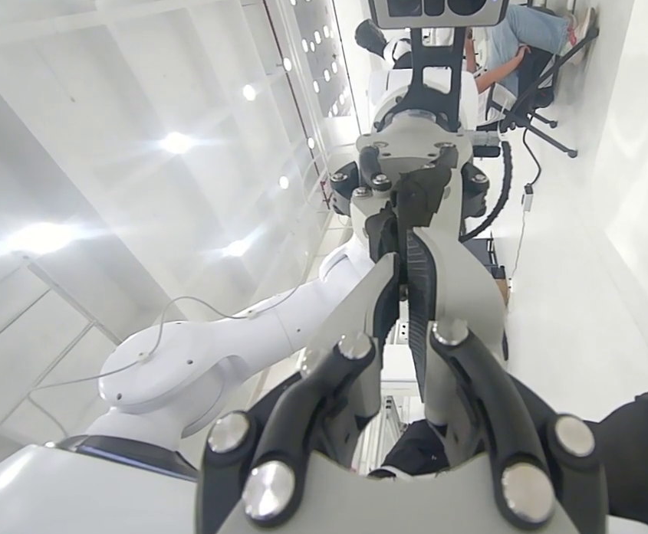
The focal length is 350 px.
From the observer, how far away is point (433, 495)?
0.060m

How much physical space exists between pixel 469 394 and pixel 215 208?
19.058 feet

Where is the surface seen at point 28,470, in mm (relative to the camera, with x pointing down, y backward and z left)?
(170, -367, 239)

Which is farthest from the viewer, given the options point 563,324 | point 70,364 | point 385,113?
point 70,364

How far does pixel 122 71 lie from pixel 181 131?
0.834 m

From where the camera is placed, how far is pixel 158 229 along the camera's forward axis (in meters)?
5.025

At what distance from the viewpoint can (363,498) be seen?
2.44 inches

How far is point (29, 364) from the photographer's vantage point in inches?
175.54

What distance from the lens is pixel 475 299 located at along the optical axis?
3.43 inches

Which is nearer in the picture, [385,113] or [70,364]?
[385,113]

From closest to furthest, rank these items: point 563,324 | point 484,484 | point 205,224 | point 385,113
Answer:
point 484,484 → point 385,113 → point 563,324 → point 205,224

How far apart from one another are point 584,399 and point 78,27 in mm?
6026

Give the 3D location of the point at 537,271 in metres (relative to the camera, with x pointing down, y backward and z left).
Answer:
(0.053, -3.023, -2.139)

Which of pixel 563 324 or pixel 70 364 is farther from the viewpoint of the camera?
pixel 70 364

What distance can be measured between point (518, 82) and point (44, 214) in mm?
4918

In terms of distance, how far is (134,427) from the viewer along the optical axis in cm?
44.3

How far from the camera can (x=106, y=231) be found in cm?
471.5

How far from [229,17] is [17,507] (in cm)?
677.0

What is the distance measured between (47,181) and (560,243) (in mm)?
5171

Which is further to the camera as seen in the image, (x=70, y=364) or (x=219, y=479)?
(x=70, y=364)

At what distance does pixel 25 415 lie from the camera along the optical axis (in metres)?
4.372

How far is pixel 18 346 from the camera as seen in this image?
438.7cm

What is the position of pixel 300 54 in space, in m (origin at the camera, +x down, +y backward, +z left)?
(-4.068, -6.541, 0.377)
